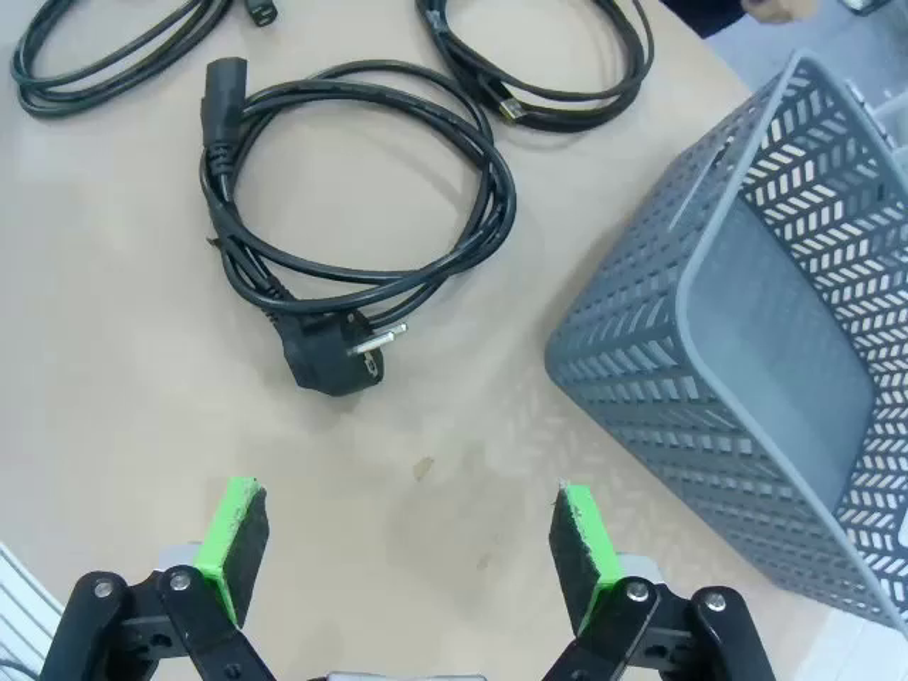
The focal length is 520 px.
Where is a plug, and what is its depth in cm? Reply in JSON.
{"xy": [332, 353], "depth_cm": 21.4}
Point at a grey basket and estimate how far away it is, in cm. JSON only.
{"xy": [732, 341], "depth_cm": 30.5}
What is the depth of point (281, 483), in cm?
23.2
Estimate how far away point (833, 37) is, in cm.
115.0
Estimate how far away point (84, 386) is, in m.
0.21
